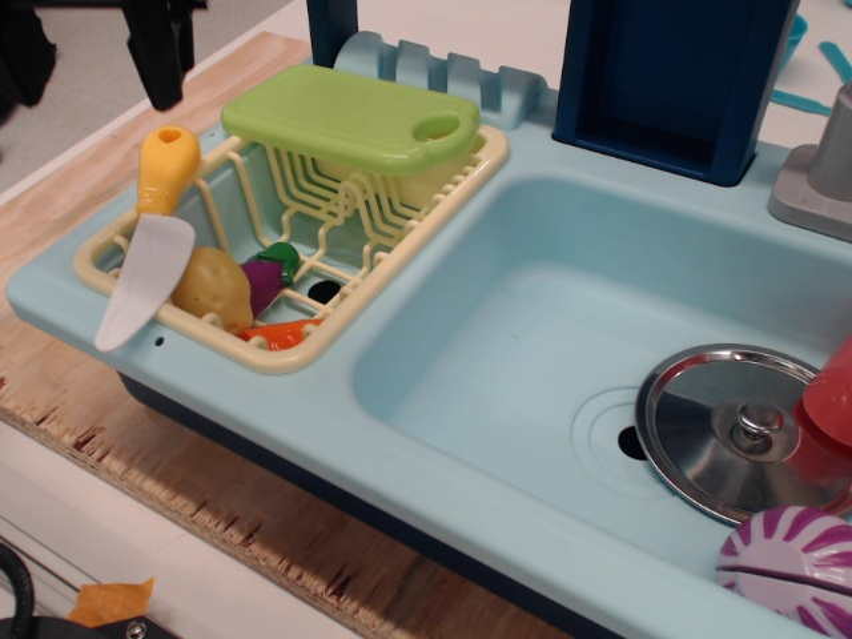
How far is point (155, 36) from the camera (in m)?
0.28
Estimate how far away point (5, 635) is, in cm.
26.3
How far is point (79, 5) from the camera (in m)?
0.28
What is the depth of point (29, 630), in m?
0.26
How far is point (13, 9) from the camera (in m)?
0.30
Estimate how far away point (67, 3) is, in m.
0.28
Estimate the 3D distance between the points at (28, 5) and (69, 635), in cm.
21.6
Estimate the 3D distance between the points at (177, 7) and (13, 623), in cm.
21.5
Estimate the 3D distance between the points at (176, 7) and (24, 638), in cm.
21.8
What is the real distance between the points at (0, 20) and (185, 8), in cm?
7.0
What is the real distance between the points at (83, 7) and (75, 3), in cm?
0.3
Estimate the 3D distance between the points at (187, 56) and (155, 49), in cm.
3.1
